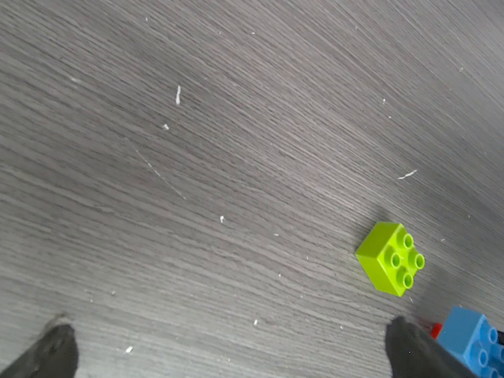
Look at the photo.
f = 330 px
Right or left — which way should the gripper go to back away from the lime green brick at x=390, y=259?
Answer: left
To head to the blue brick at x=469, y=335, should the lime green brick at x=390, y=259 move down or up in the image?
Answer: down
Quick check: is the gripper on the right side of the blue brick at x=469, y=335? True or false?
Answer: false
